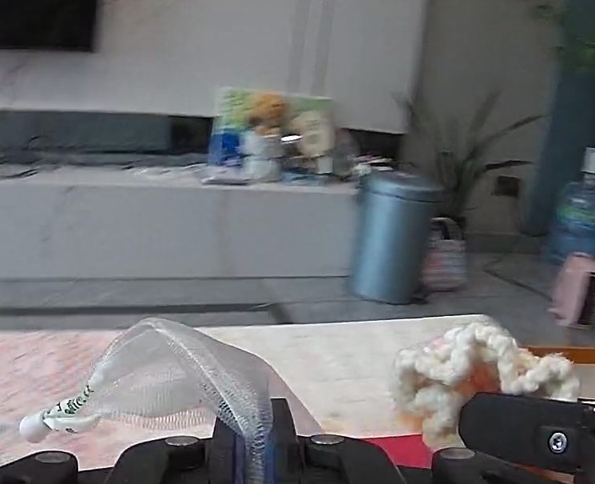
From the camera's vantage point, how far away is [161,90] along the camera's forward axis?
6.055ft

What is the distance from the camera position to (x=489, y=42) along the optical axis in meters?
2.224

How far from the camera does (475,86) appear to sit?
2270 mm

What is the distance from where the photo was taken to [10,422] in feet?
1.471

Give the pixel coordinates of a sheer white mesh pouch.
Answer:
[170, 378]

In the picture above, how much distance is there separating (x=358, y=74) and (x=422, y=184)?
51.9cm

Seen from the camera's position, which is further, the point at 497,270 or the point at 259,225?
the point at 497,270

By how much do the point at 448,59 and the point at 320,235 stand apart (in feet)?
2.907

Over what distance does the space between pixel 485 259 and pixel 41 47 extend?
6.134 feet

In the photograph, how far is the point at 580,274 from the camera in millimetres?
1819

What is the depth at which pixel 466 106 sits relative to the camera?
90.00 inches

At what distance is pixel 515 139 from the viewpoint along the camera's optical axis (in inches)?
95.61

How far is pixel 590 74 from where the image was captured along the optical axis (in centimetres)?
242.6

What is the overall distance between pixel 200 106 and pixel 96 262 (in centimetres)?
61.3

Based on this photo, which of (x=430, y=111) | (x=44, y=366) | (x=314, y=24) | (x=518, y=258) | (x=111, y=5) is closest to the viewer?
(x=44, y=366)

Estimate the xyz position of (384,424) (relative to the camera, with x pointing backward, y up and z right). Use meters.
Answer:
(-0.535, -0.168, 0.082)

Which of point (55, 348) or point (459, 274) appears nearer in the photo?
point (55, 348)

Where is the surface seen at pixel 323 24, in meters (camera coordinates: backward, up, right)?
(-1.958, 0.745, 0.094)
